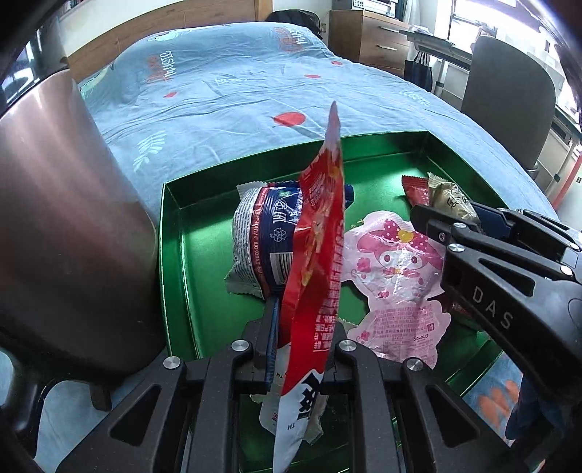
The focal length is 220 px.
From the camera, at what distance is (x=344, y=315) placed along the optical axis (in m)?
0.128

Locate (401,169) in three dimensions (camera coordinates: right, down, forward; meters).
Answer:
(0.117, -0.082, 0.210)

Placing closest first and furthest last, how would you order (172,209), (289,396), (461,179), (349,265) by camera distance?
1. (289,396)
2. (349,265)
3. (172,209)
4. (461,179)

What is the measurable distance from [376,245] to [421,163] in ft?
0.506

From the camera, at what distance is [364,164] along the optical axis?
8.34 inches

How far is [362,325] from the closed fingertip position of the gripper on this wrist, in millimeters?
44

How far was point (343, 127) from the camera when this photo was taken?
252 millimetres

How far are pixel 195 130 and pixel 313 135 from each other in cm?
16.9

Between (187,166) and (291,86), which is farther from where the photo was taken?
(291,86)

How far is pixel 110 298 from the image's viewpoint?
0.263ft

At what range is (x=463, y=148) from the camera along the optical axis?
241 mm

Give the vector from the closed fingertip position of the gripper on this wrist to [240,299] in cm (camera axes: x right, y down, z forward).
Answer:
(-3.3, -0.1, 0.5)

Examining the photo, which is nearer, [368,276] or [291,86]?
[368,276]

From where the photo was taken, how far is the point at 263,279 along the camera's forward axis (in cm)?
10.8

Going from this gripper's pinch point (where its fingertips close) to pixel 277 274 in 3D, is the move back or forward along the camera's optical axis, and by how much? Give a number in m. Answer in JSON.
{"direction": "back", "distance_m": 0.028}

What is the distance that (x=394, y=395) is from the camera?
6.1 cm

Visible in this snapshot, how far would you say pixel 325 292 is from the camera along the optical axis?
2.74 inches

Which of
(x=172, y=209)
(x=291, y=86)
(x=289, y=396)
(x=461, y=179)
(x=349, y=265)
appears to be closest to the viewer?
(x=289, y=396)

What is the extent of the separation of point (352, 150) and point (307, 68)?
51.3cm

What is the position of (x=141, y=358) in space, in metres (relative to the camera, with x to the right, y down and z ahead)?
(-0.096, 0.072, 0.104)

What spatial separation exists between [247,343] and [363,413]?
4.9 cm

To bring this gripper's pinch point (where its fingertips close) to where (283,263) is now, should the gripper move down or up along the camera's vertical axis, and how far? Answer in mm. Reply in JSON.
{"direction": "up", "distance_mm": 27}

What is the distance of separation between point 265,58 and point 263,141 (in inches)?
27.29

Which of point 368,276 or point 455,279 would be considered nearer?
point 455,279

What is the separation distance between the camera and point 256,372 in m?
0.068

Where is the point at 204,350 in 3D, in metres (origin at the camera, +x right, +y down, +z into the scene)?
(-0.053, 0.063, 0.116)

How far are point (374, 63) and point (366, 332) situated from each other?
5.536 feet
